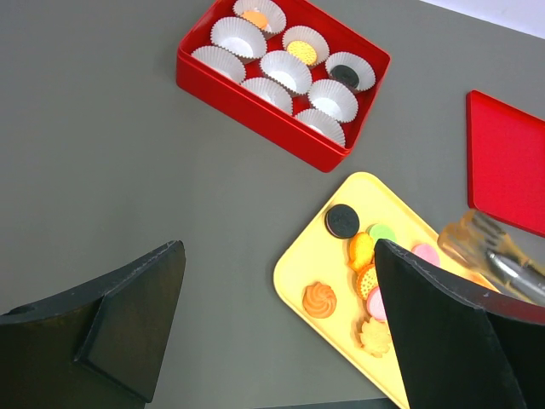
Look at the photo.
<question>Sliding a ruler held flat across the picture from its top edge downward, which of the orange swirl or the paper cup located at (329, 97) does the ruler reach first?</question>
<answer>the paper cup</answer>
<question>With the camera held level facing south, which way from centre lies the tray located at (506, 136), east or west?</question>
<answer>west</answer>
